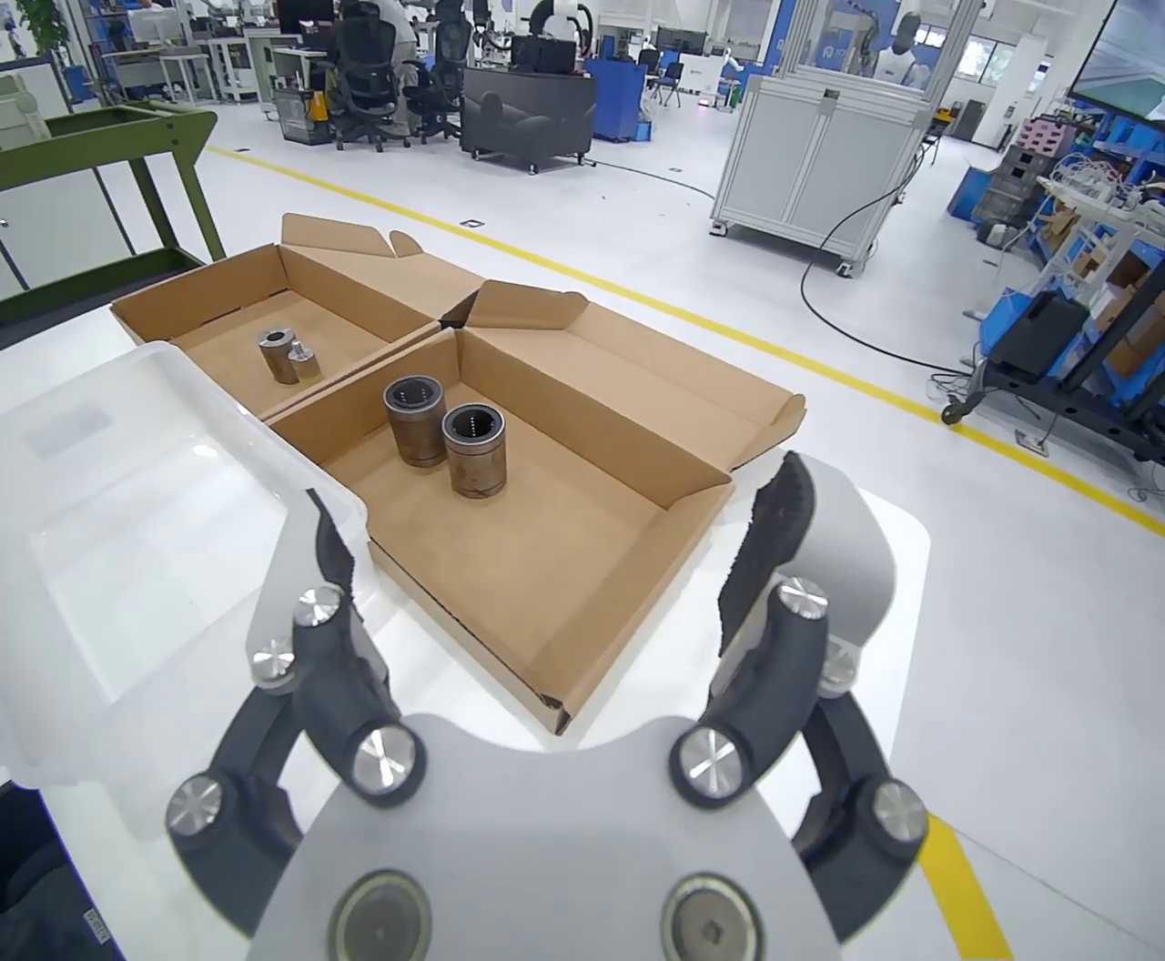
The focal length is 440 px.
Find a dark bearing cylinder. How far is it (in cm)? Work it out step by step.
Pixel: (414, 401)
Opposite edges: (410, 377), (425, 466)
Size in the image = √((425 - 410)² + (466 - 377)²) = 90 px
Real size ≈ 8.3 cm
Depth = focal length · real size / size in the image = 440 · 8.3 / 90 = 40.6 cm
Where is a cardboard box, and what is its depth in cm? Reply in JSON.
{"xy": [543, 575], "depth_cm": 35.3}
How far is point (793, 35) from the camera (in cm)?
209.0
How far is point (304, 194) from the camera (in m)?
2.642
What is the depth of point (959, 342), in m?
2.117
